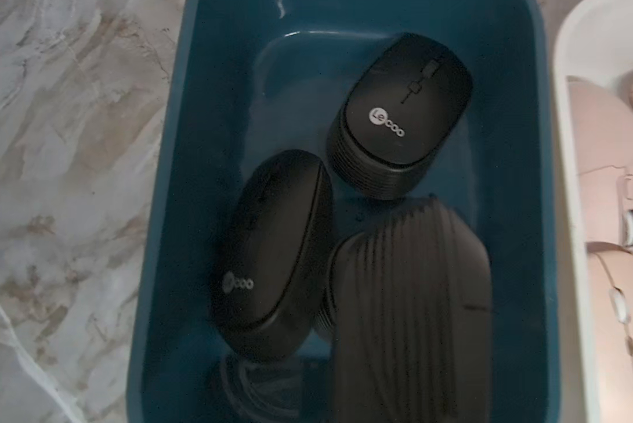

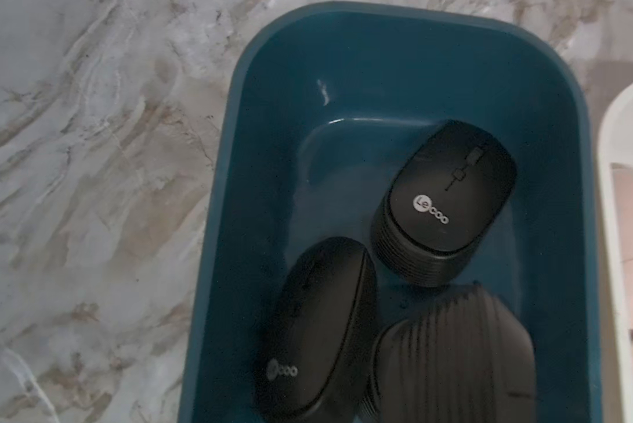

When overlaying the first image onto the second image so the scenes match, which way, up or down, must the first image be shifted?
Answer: Down.
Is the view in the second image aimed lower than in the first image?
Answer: No.
